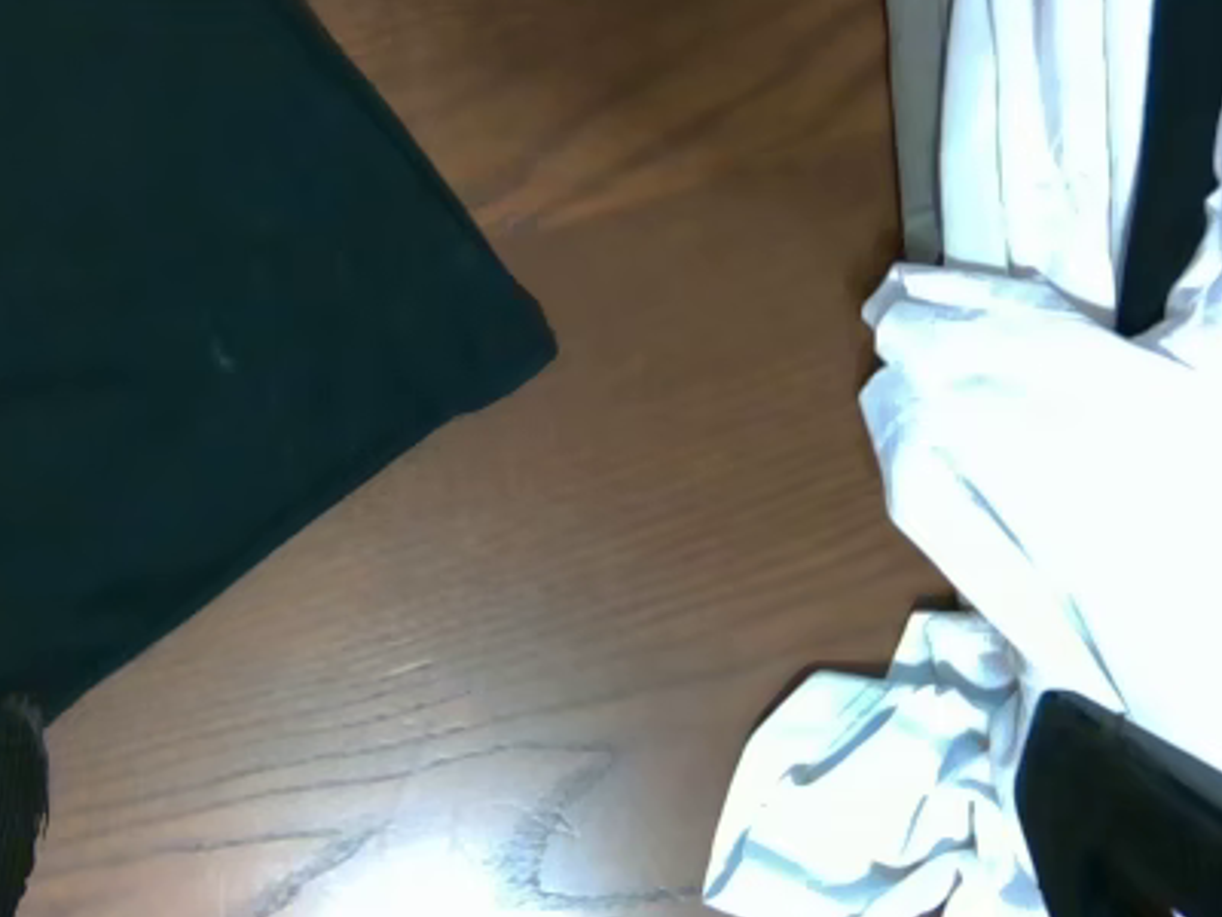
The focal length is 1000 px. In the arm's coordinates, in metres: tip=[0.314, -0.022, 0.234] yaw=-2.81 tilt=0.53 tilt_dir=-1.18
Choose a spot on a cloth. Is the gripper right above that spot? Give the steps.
Cloth: at (1199, 496)
Where the gripper would land: (556, 578)
Offset right in the picture: about 0.187 m
Offset up in the picture: about 0.029 m
Picture right, in the arm's axes = (cos(yaw), sin(yaw)) = (cos(-2.81), sin(-2.81)) = (-0.946, -0.326)
Picture up, in the arm's axes = (-sin(yaw), cos(yaw)) = (0.326, -0.946)
Move = offset right * picture right + offset up * picture up = 0.187 * (-0.946, -0.326) + 0.029 * (0.326, -0.946) = (-0.167, -0.088) m
Goal = tip + move = (0.314, -0.022) + (-0.167, -0.088) = (0.147, -0.110) m
Distance to move = sqrt((-0.167)^2 + (-0.088)^2) = 0.189 m
Lined up (within 0.02 m)? 0.189 >= 0.02, so no
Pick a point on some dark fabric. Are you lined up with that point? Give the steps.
Dark fabric: at (38, 285)
Where the gripper would land: (556, 578)
Offset right in the picture: about -0.184 m
Offset up in the picture: about 0.100 m
Picture right, in the arm's axes = (cos(yaw), sin(yaw)) = (cos(-2.81), sin(-2.81)) = (-0.946, -0.326)
Picture up, in the arm's axes = (-sin(yaw), cos(yaw)) = (0.326, -0.946)
Move = offset right * picture right + offset up * picture up = -0.184 * (-0.946, -0.326) + 0.100 * (0.326, -0.946) = (0.207, -0.035) m
Goal = tip + move = (0.314, -0.022) + (0.207, -0.035) = (0.521, -0.057) m
Distance to move = sqrt(0.207^2 + (-0.035)^2) = 0.210 m
Lined up (within 0.02 m)? 0.210 >= 0.02, so no
